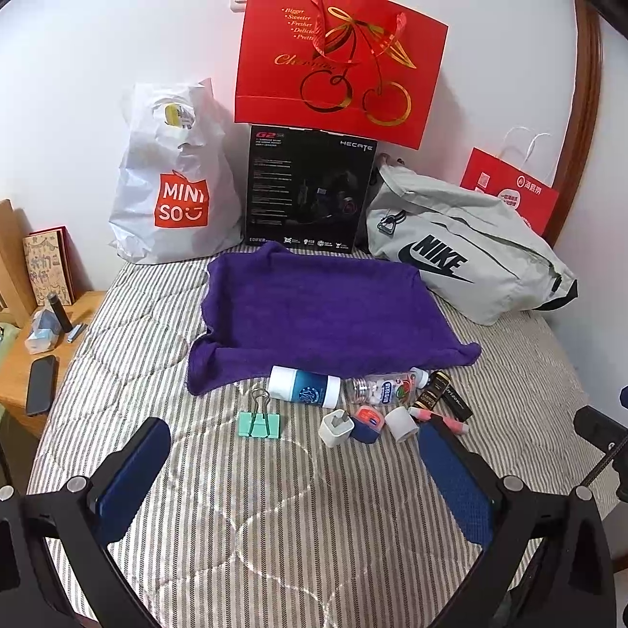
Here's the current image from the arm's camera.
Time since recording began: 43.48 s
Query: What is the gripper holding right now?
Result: Nothing, it's empty.
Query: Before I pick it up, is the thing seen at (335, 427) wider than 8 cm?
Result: no
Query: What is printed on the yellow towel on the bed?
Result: The towel is purple, and looks plain.
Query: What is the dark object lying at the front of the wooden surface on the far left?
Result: It looks like a black smartphone.
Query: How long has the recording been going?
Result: It has been going for 43.48 s.
